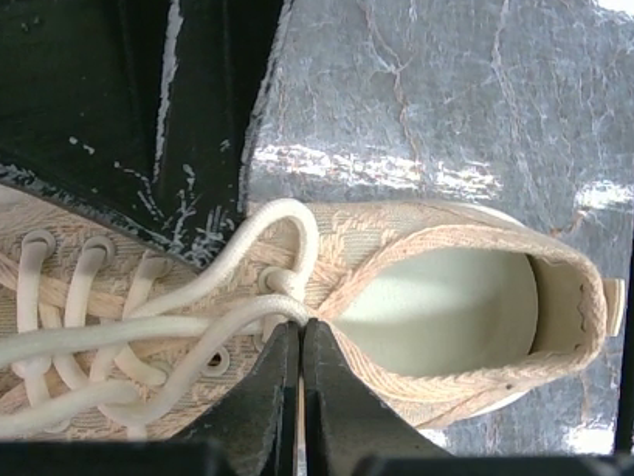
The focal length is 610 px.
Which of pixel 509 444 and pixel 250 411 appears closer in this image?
pixel 250 411

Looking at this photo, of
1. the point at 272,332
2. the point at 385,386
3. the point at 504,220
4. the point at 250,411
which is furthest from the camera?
the point at 504,220

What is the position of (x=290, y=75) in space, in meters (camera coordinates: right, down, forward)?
(-0.010, -0.062, 0.233)

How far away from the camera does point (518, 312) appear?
7.90 inches

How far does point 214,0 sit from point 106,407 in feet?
0.339

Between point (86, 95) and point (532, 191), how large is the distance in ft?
0.661

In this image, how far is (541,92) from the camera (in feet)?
0.848

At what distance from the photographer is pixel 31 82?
0.091m

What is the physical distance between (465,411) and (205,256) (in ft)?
0.295

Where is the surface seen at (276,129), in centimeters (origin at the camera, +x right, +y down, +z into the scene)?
(-1.5, -4.1, 23.0)

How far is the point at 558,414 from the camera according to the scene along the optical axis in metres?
0.253

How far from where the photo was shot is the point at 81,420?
0.159 metres

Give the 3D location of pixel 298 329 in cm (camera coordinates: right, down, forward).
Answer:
(-0.4, 2.2, 14.2)

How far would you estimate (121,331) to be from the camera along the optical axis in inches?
5.91

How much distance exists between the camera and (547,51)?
26.0 centimetres

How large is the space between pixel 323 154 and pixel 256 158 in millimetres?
26

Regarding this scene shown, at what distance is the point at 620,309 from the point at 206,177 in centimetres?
10.9

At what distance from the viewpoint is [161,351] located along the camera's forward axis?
0.155 metres

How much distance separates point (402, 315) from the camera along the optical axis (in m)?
0.195

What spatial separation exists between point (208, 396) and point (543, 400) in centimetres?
15.8

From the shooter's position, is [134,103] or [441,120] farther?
[441,120]

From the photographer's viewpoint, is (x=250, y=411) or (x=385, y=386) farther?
(x=385, y=386)

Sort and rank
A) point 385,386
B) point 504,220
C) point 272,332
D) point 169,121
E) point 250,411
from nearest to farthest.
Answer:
point 250,411, point 169,121, point 272,332, point 385,386, point 504,220
